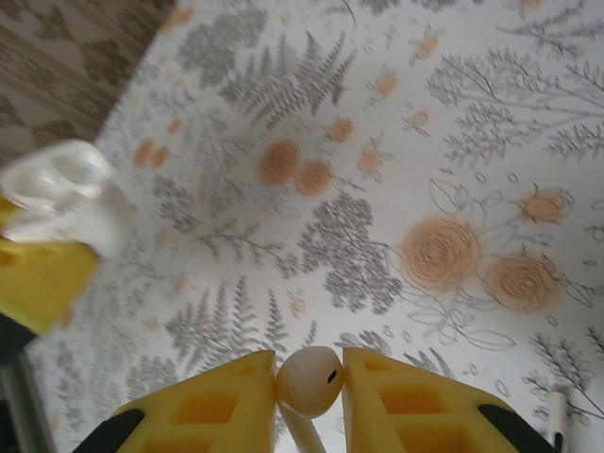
Query: How far is it from the surface at 457,285 over to the surface at 177,378? A rough figure will do.
Result: 21 cm
Query: In three-dimensional space, how far apart are the surface at 2,127 and the surface at 231,352? A rough figure will do.
Result: 50 cm
Query: Give an estimate of the distance between the surface at 367,27 and the surface at 298,174. A rough figure will do.
Result: 13 cm
Query: Depth-wise, which is further back, the surface at 2,127 or the surface at 457,285?
Result: the surface at 2,127
